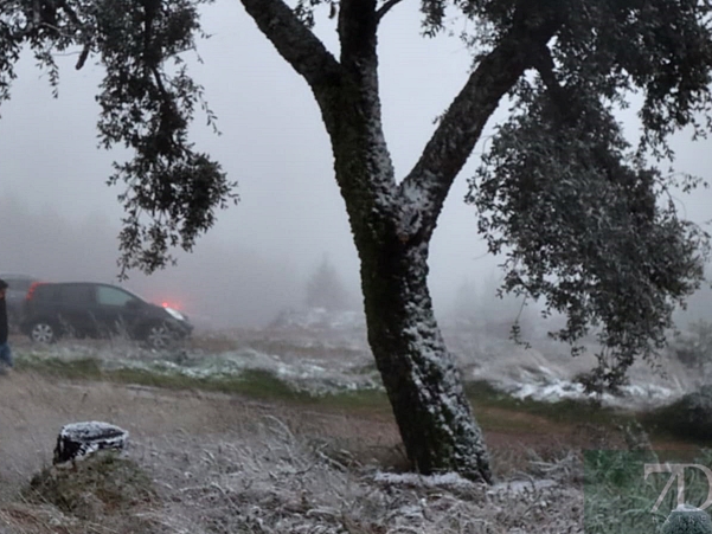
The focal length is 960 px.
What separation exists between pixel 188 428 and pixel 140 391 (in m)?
3.46

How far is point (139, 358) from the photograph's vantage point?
14965mm

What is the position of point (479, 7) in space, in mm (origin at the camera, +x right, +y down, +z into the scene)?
(1313, -2764, 10188)

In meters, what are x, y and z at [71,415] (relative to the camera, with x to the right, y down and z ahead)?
(-3.10, 1.62, 10.46)

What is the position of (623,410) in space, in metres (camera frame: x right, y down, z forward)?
(3.84, 2.06, 13.71)

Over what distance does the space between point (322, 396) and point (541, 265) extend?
583 centimetres

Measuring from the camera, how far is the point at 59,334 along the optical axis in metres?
14.3

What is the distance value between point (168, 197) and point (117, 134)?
107cm

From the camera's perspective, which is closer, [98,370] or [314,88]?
[314,88]

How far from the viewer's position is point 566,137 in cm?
958

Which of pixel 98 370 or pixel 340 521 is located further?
pixel 98 370

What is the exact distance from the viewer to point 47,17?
1125 centimetres

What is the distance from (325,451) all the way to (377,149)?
276 centimetres

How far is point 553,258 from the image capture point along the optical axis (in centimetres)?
957

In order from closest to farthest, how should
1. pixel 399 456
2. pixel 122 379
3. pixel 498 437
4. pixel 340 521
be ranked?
pixel 340 521, pixel 399 456, pixel 498 437, pixel 122 379

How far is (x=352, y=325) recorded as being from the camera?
48.8 ft

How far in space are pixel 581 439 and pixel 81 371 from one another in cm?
711

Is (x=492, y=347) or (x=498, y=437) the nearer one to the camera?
(x=498, y=437)

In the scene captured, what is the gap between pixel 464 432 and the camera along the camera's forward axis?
27.0ft

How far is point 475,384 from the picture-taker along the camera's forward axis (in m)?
15.5

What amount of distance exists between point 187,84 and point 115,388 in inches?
169

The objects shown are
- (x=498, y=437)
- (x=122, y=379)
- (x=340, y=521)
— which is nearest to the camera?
(x=340, y=521)

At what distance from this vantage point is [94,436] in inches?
292
